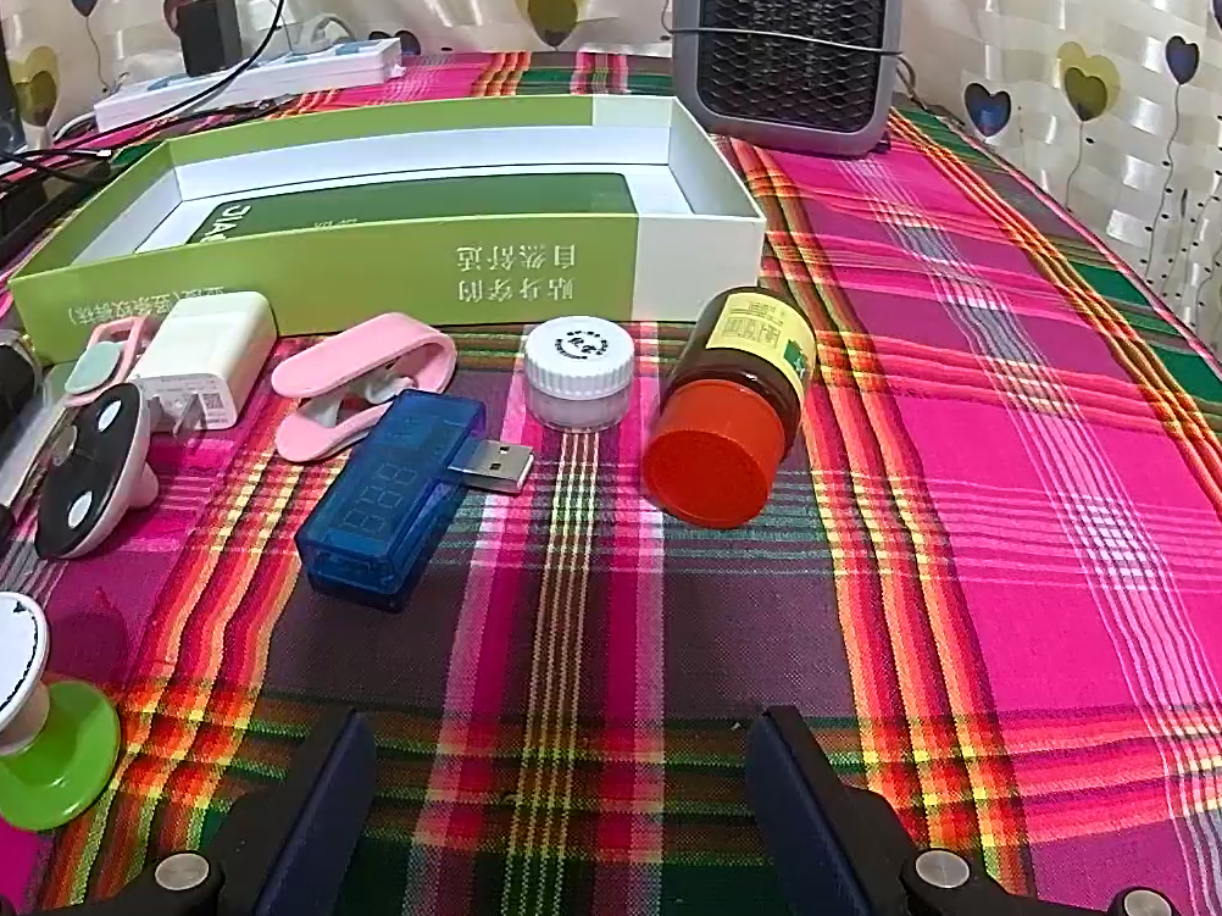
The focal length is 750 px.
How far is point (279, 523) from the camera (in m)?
0.162
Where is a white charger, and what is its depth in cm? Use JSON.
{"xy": [210, 344], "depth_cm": 18.2}
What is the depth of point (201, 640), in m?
0.140
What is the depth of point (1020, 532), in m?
0.159
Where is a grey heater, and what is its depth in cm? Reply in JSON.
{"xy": [787, 3], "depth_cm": 28.9}
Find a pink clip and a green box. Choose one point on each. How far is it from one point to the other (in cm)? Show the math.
Pink clip: at (387, 355), depth ~ 17.1 cm
Green box: at (353, 251), depth ~ 19.5 cm
Offset across the image ~ 4.1 cm
Depth offset = 19.5 - 17.1 = 2.4 cm
Total distance = sqrt(offset across the image**2 + depth offset**2) = sqrt(4.1**2 + 2.4**2) = 4.8 cm
